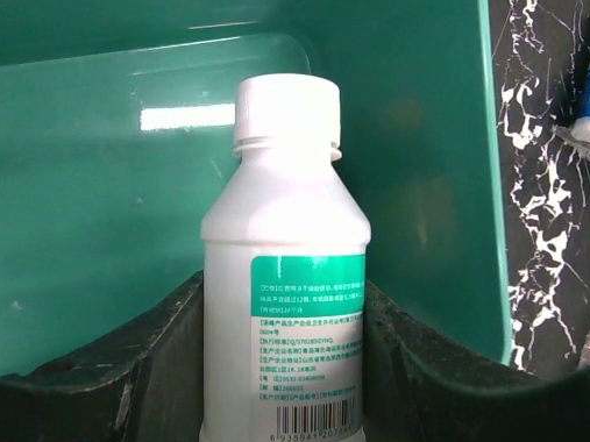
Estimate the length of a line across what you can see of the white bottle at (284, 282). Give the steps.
True size ≈ 4.0 cm
Opposite edges: (205, 282), (363, 283)
Apparent size = √((363 - 205)² + (283 - 282)²) = 158 px
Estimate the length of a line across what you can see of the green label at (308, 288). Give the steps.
True size ≈ 1.4 cm
Opposite edges: (308, 256), (308, 316)
Apparent size = 316 - 256 = 60 px
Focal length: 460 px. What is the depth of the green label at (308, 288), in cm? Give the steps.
Distance from the camera = focal length × true size / apparent size = 460 × 1.4 / 60 = 10.7 cm
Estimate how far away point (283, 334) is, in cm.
10.5
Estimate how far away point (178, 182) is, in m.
0.23
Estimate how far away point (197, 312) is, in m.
0.11
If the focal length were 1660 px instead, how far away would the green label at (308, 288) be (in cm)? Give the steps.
Distance from the camera = focal length × true size / apparent size = 1660 × 1.4 / 60 = 38.7 cm
